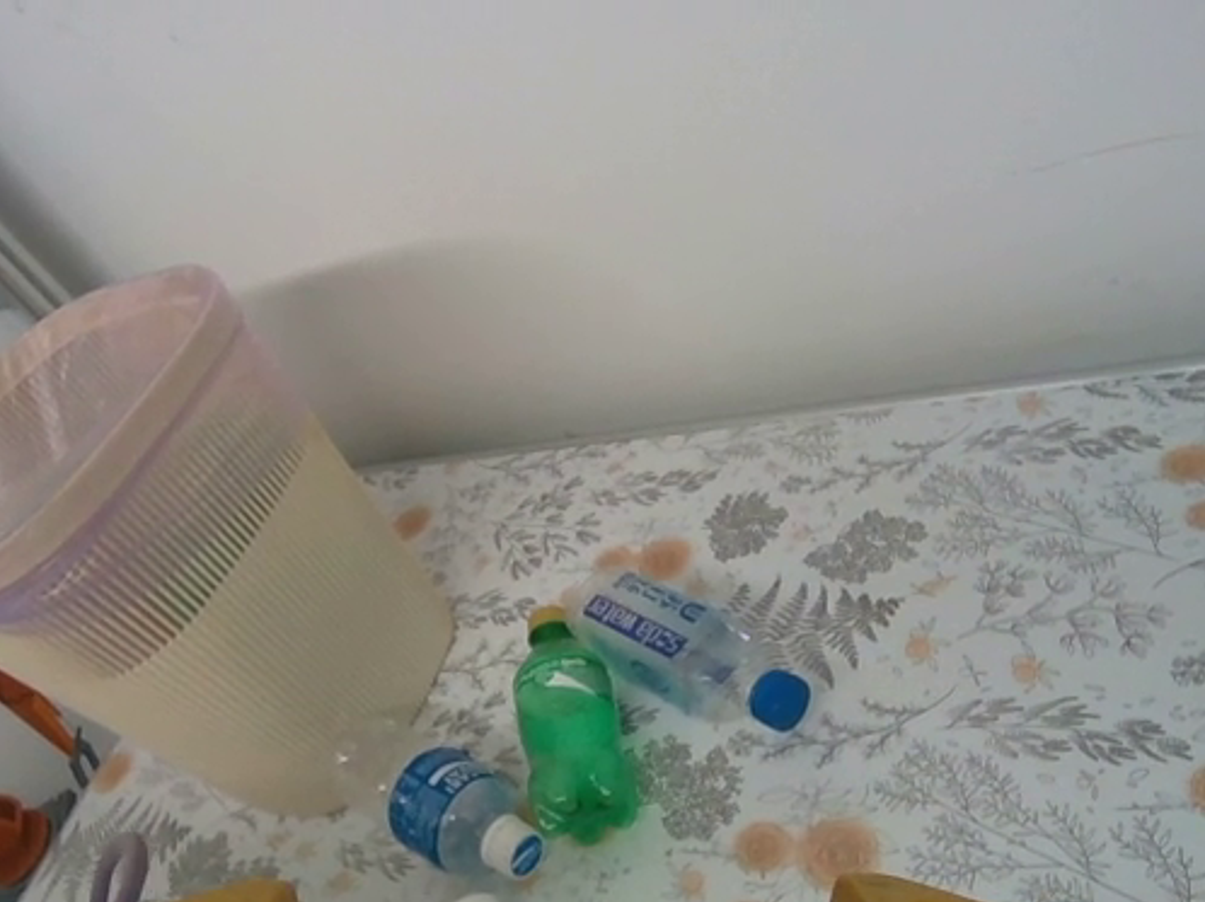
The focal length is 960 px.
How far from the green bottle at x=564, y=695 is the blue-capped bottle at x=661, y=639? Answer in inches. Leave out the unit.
2.6

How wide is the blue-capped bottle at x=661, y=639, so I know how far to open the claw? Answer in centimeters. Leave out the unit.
6.4

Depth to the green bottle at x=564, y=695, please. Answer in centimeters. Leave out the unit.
55.9

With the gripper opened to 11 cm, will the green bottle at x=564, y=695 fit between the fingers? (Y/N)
Y.

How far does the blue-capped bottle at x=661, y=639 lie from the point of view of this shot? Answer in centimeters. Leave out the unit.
55.3

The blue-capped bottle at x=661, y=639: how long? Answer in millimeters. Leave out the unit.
162

